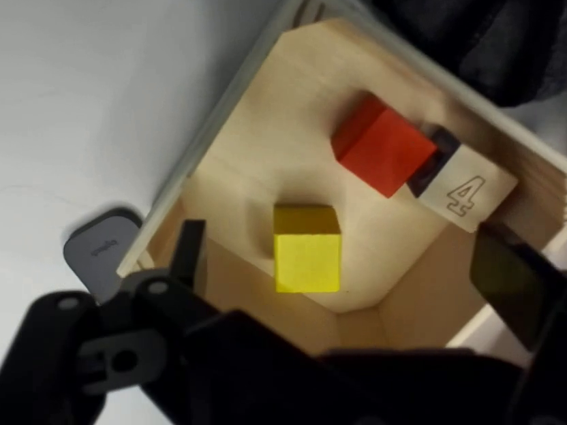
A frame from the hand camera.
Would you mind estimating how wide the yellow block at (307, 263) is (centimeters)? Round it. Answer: approx. 3 cm
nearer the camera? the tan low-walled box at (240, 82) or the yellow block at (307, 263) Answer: the tan low-walled box
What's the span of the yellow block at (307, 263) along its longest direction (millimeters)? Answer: approx. 43 mm
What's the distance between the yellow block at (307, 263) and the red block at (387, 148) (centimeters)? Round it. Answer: approx. 6 cm
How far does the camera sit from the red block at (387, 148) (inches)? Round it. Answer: approx. 8 in
